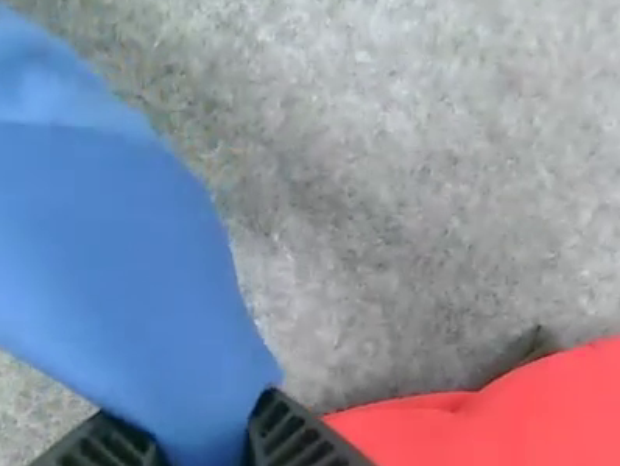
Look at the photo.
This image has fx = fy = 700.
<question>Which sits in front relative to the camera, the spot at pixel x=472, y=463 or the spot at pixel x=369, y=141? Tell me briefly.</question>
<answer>the spot at pixel x=472, y=463</answer>
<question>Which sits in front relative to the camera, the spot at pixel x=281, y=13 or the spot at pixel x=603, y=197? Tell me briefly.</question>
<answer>the spot at pixel x=281, y=13</answer>
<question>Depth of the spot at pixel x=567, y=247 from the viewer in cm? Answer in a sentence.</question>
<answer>That's 36 centimeters.</answer>
